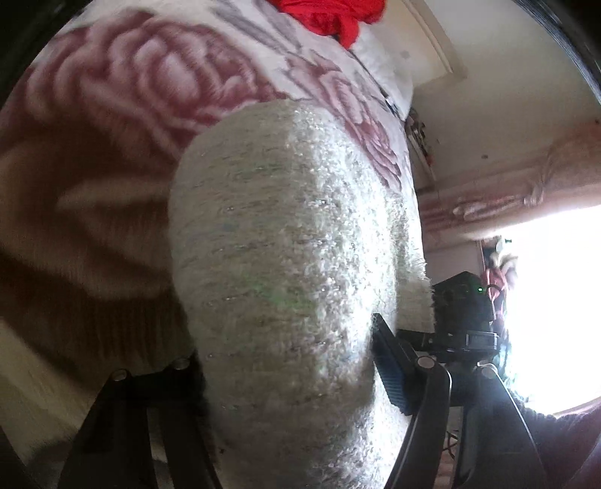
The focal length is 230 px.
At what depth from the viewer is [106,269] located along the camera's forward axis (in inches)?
4.03

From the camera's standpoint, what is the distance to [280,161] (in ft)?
0.301

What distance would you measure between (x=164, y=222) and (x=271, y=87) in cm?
25.9

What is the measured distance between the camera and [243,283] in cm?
7.9

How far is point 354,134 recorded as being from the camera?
448mm

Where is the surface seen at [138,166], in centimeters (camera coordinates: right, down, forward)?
(-11.9, -6.5, 12.6)

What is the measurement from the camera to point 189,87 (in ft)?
0.536

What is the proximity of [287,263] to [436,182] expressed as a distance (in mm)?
1752

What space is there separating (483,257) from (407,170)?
36.84 inches

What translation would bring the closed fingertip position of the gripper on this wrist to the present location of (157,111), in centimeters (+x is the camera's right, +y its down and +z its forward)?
(-12.4, -15.6, 0.7)

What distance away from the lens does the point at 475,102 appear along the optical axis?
3.258 feet

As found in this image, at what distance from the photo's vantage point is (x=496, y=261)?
44.42 inches

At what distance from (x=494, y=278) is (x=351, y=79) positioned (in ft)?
4.310

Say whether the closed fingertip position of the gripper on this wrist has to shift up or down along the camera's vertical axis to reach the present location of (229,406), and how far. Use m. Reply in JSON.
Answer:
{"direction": "down", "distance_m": 0.022}

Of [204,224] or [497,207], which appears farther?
[497,207]

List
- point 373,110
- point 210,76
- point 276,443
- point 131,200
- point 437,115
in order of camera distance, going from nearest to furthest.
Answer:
point 276,443, point 131,200, point 210,76, point 373,110, point 437,115

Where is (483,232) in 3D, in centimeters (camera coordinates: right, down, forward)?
(110.3, -14.4, 110.8)

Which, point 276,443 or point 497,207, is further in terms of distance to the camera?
point 497,207

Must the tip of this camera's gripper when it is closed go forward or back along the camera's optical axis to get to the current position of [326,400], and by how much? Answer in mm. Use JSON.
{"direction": "back", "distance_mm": 56}

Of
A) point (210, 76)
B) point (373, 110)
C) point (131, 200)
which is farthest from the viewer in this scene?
point (373, 110)

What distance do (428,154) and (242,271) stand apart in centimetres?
173.9

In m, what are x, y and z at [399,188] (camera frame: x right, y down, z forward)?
(0.262, -0.187, 0.587)

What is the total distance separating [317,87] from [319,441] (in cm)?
52.6

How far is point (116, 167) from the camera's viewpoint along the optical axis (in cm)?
11.2

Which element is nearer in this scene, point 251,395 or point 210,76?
point 251,395

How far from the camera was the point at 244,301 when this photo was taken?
0.077m

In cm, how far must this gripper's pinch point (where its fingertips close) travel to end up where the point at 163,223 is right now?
11.4
